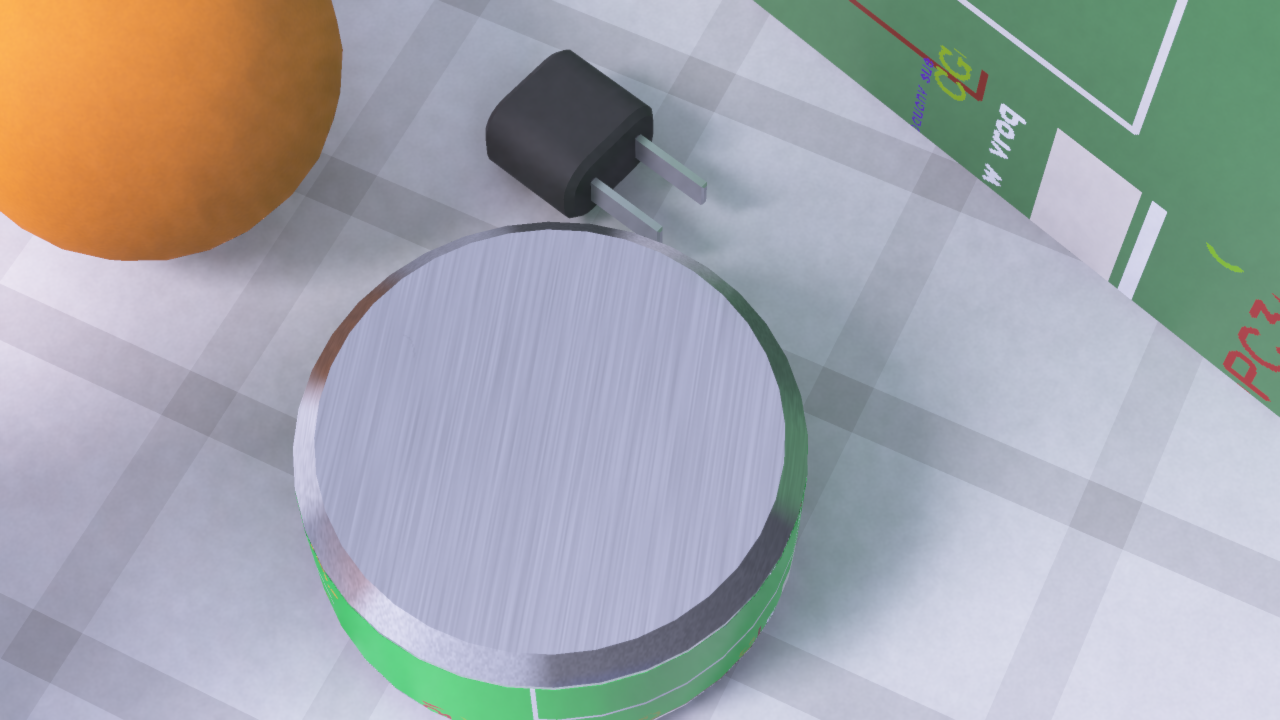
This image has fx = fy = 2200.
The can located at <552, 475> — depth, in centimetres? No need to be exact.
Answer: 36 cm.
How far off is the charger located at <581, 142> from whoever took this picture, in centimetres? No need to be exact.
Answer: I'd say 41 cm.
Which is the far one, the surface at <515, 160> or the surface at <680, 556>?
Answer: I'd go with the surface at <515, 160>.
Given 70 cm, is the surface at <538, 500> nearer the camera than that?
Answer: yes
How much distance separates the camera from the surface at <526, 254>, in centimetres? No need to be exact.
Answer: Around 37 cm.
